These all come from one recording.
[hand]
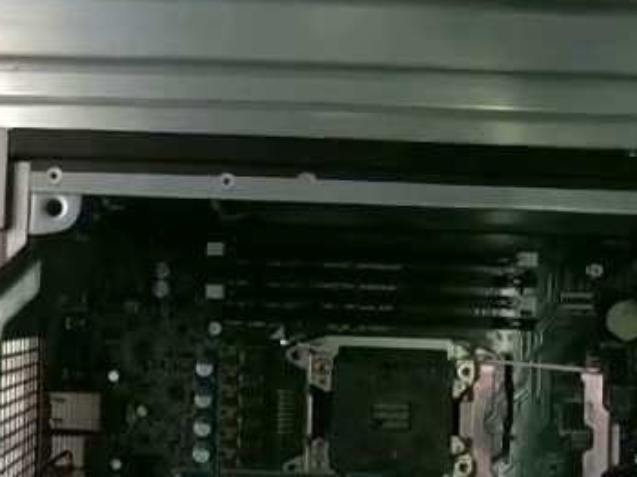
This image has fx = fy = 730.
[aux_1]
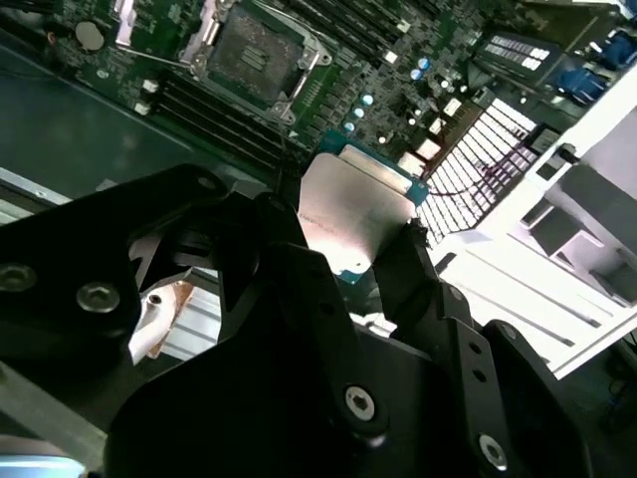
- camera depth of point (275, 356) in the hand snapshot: 35.0 cm
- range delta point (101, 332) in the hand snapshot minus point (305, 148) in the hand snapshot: 13.1 cm
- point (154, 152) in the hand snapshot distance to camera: 20.5 cm
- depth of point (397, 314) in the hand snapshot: 35.9 cm
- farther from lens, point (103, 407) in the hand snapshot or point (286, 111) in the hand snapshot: point (286, 111) in the hand snapshot
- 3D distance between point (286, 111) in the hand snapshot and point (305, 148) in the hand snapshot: 18.0 cm
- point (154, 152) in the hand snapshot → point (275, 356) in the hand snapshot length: 16.9 cm
